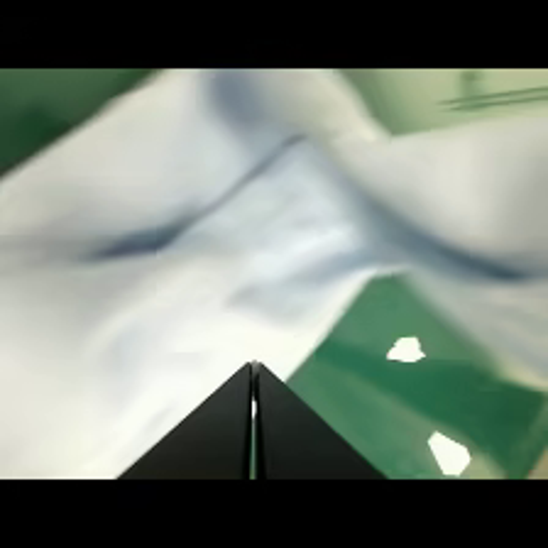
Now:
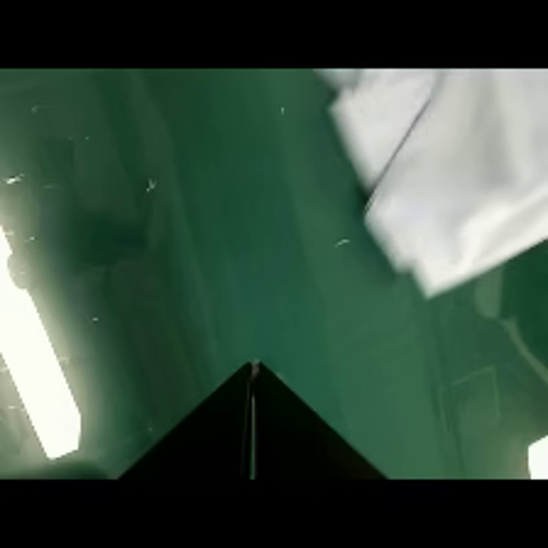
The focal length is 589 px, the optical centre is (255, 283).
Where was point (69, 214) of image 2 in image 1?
out of view
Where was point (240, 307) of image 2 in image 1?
out of view
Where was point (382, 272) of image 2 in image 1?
out of view
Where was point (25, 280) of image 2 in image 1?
out of view
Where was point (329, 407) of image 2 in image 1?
out of view
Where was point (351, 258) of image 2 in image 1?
out of view
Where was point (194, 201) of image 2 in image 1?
out of view
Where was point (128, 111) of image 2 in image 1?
out of view
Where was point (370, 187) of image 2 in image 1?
out of view
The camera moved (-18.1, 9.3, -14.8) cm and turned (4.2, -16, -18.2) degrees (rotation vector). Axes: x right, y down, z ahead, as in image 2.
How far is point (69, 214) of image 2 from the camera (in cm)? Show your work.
Match in image 1: out of view, so can't triangulate
Depth by eye ≈ 35.0 cm
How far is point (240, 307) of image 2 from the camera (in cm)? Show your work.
Match in image 1: out of view, so can't triangulate
Depth by eye ≈ 39.4 cm
